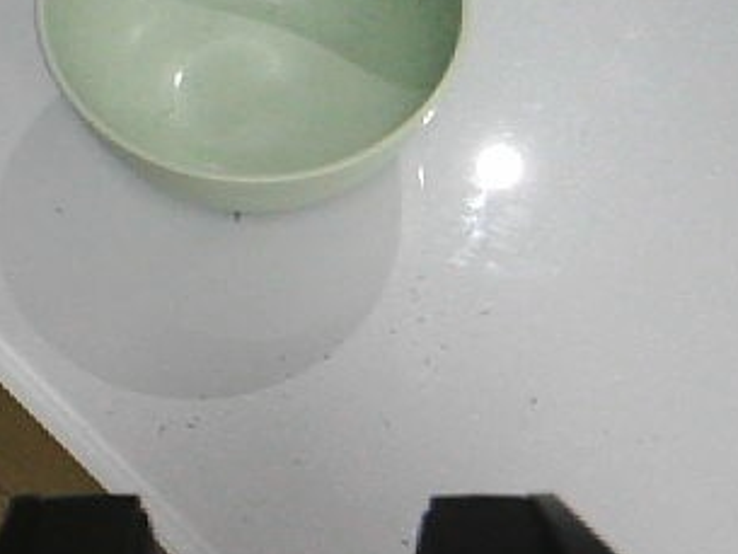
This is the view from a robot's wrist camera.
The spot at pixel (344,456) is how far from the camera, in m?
0.365 meters
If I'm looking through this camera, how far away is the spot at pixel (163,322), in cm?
37.7 centimeters
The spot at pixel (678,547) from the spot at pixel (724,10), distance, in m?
0.203 meters
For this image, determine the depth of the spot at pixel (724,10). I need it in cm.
45.4 centimeters
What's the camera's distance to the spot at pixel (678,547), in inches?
14.3 inches
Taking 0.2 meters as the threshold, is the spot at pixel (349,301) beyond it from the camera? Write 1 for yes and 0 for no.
1
